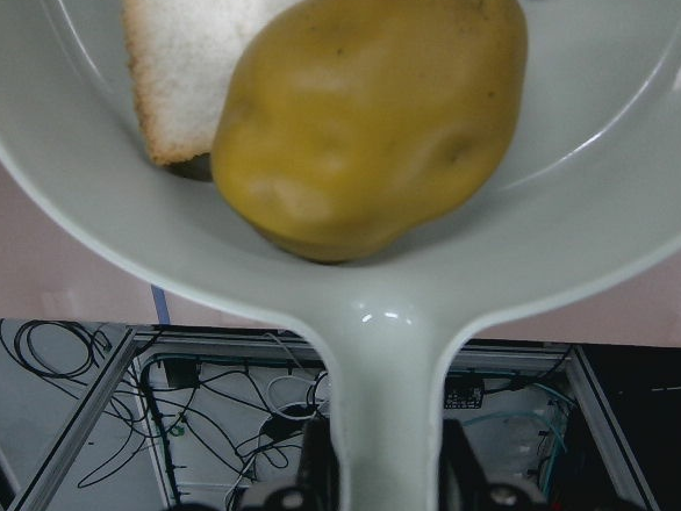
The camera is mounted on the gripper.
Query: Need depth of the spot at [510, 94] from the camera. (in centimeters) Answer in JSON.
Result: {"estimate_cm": 13.1}
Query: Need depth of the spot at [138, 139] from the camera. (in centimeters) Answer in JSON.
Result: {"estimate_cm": 17.3}
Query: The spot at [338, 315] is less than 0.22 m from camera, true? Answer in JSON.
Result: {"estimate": true}
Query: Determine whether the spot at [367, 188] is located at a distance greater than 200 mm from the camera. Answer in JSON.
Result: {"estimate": false}
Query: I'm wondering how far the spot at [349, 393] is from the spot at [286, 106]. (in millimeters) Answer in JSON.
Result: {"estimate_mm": 73}
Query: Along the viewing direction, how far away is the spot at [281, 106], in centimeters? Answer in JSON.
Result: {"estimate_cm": 12.6}
